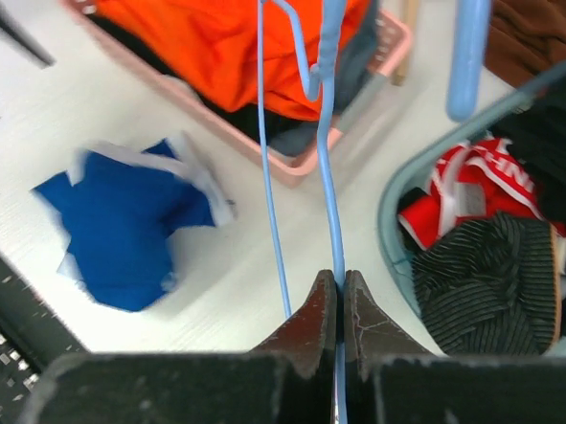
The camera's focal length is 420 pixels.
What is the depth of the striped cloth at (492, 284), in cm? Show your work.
Physical span ≈ 12.2 cm
Edges: (414, 290), (557, 280)
Apparent span = √((557 - 414)² + (290 - 280)²) = 143 px
Depth = focal length · physical span / apparent span = 420 · 12.2 / 143 = 35.8 cm
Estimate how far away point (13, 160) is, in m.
0.429
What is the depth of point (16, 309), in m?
0.415
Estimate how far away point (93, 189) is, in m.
0.375
